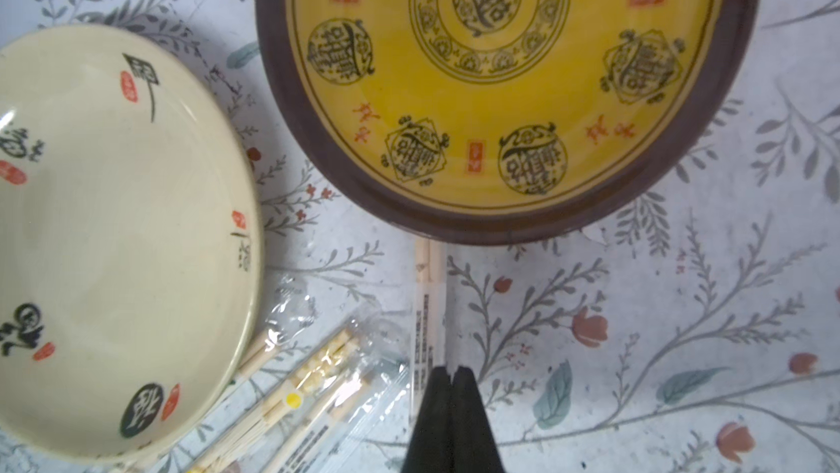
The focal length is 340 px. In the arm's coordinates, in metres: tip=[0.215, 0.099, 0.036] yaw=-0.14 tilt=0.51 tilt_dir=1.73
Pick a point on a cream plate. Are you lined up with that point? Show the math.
Cream plate: pixel (119, 226)
Where the gripper would land: (466, 346)
Offset right in the image ≈ -0.145 m
Offset up in the image ≈ 0.039 m
Image right, in the arm's axes = (cos(yaw), sin(yaw)) = (cos(-0.14), sin(-0.14)) = (0.990, -0.140)
Image up, in the arm's axes = (-sin(yaw), cos(yaw)) = (0.140, 0.990)
Move = offset right · image right + offset up · image up = -0.145 · (0.990, -0.140) + 0.039 · (0.140, 0.990) = (-0.138, 0.059) m
Goal = tip + move = (0.215, 0.099) + (-0.138, 0.059) = (0.077, 0.158) m
Distance to move = √((-0.138)² + 0.059²) = 0.150 m
Lined up (within 0.02 m)? 0.150 ≥ 0.02, so no
